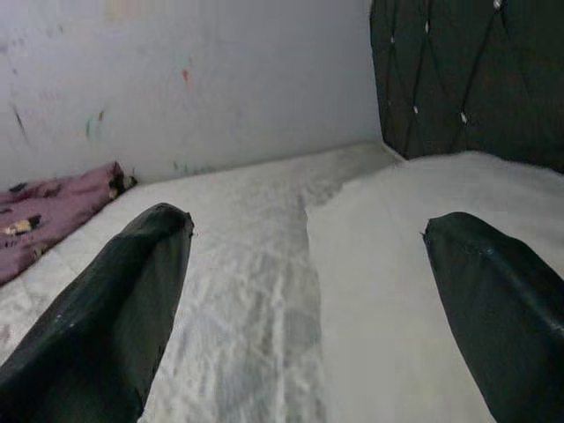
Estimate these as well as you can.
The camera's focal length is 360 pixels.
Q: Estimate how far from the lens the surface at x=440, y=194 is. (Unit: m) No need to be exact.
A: 0.40
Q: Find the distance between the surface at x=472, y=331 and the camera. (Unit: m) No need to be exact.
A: 0.08
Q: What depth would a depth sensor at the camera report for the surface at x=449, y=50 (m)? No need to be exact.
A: 0.67
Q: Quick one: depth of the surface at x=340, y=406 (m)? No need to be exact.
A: 0.27
